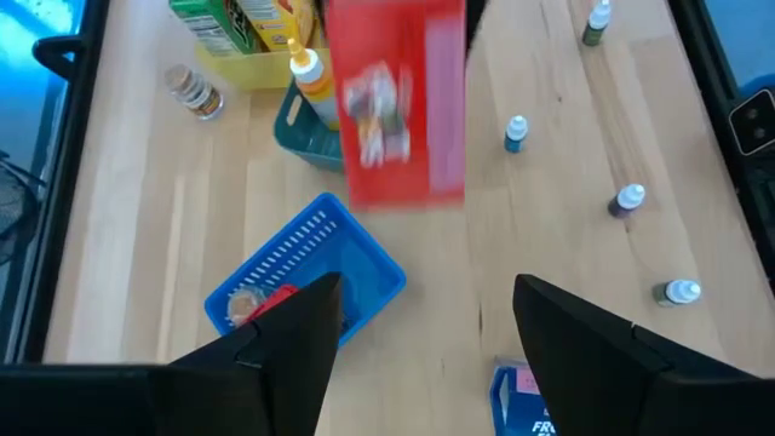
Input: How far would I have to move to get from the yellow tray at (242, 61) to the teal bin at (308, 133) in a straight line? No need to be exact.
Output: 11 cm
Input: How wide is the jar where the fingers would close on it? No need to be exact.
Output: 4 cm
